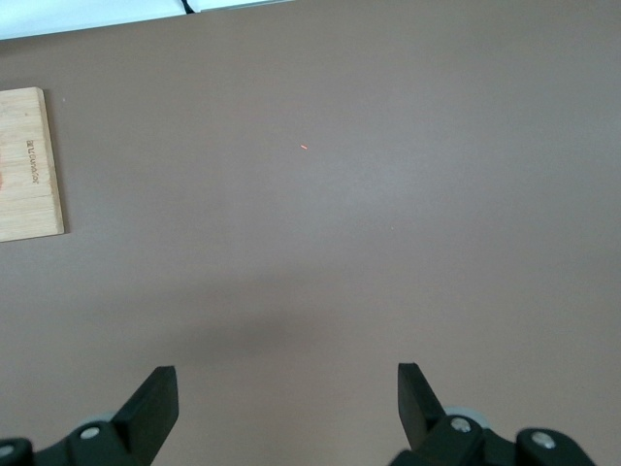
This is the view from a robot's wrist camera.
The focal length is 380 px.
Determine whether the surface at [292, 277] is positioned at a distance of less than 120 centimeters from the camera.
Yes.

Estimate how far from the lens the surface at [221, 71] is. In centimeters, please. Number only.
61.0

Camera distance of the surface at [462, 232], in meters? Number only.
0.611

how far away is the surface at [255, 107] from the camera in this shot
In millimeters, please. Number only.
611

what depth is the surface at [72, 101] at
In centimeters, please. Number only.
61.4

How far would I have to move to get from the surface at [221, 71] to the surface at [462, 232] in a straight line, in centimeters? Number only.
47.3

